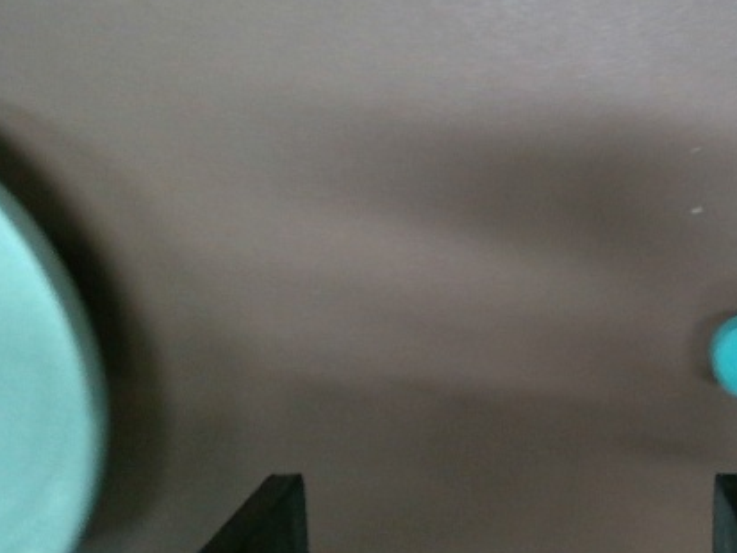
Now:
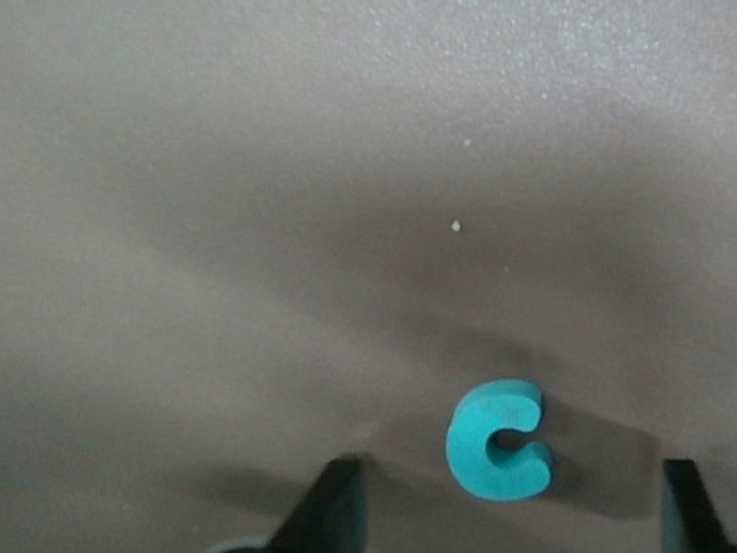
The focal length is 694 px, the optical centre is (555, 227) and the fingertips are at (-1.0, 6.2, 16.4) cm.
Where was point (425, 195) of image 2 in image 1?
[668, 190]
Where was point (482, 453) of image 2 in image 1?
out of view
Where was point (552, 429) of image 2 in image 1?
out of view
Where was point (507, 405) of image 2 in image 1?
out of view
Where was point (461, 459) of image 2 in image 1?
[727, 370]
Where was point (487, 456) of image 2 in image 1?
out of view
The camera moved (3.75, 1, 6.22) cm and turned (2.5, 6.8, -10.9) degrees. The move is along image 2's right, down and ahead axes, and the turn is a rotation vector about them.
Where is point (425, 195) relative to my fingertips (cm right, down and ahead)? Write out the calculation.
In image 1: (668, 190)
Lens distortion: small
Corrected for the turn = (668, 190) rotated by (-2.5, -6.8, 10.9) degrees = (587, 234)
Parallax in x = 587 - 425 = 162 px
Pixels from centre = 587 - 555 = 32 px
Depth = (focal length * move right - pixels from centre * move ahead) / parallax = (694 * 3.75 - 32 * 6.22) / 162 = (2602.5 - 199.04) / 162 = 2403.46 / 162 = 14.8 cm
Right of the camera = (x - centre x) * depth / focal length = (425 - 555) * 14.8 / 694 = -2.8 cm
Down from the camera = (y - centre y) * depth / focal length = (195 - 227) * 14.8 / 694 = -0.7 cm
Offset = (right, down, depth) - fingertips = (-2.8, -0.7, 14.8) - (-1.0, 6.2, 16.4) = (-1.8, -6.9, -1.6) cm
Between the fingers? no
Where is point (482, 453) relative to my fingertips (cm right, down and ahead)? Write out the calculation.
In image 1: out of view, so can't triangulate
Depth by eye: about 14.8 cm
Right of the camera = (x - centre x) * depth / focal length = (482 - 555) * 14.8 / 694 = -1.6 cm
Down from the camera = (y - centre y) * depth / focal length = (453 - 227) * 14.8 / 694 = 4.8 cm
Offset = (right, down, depth) - fingertips = (-1.6, 4.8, 14.8) - (-1.0, 6.2, 16.4) = (-0.6, -1.4, -1.6) cm
Between the fingers? maybe
